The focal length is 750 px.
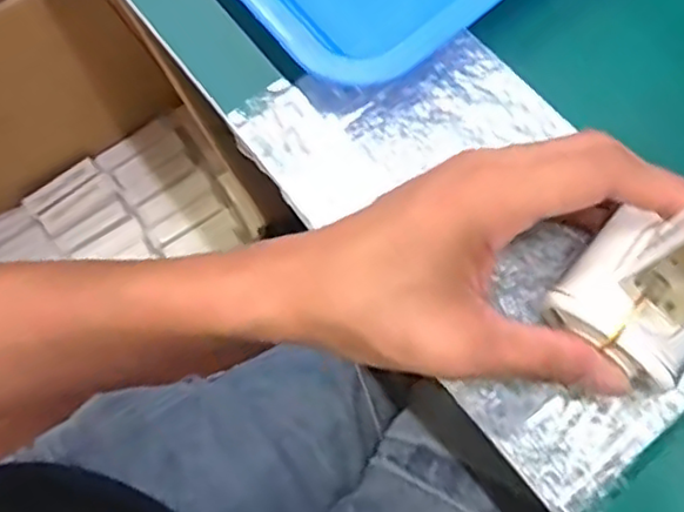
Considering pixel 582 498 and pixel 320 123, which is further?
pixel 320 123

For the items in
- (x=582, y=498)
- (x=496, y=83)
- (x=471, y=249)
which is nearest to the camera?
(x=471, y=249)

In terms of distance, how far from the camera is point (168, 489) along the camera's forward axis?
464 millimetres

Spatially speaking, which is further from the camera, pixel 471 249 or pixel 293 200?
pixel 293 200

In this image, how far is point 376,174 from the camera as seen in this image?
34.5cm

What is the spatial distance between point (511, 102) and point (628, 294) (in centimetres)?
11.8

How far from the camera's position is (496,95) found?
1.118 feet

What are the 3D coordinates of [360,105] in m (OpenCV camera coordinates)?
(0.010, -0.073, 0.351)

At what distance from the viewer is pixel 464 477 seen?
0.42 meters

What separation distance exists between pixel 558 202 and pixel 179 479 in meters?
0.31

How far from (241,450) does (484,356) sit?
24.3cm

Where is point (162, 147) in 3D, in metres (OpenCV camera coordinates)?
(-0.247, -0.157, 1.064)

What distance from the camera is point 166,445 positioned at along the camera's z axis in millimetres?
475

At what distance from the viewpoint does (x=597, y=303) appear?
0.883ft

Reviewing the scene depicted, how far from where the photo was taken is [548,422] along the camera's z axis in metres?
0.31

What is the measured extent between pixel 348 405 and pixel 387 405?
0.086ft

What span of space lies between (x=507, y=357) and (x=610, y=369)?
0.128 ft

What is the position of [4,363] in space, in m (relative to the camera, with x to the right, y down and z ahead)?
(-0.142, 0.043, 0.343)

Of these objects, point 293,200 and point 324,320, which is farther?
point 293,200

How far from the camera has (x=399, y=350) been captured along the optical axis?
0.906 ft

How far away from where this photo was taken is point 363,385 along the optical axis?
1.653ft

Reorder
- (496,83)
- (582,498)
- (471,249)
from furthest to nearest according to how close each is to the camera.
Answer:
(496,83) > (582,498) > (471,249)
